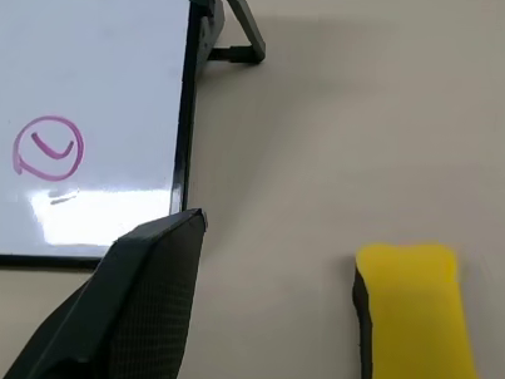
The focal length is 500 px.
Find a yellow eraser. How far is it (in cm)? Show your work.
Location: (417, 350)
Endpoints: (361, 355), (471, 351)
Size in the image = sqrt((471 - 361)^2 + (355 - 351)^2) = 110 px
Real size: about 3.6 cm
Depth = focal length * real size / size in the image = 500 * 3.6 / 110 = 16.4 cm
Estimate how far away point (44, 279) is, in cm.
19.2
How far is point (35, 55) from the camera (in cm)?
20.7
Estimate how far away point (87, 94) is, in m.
0.203
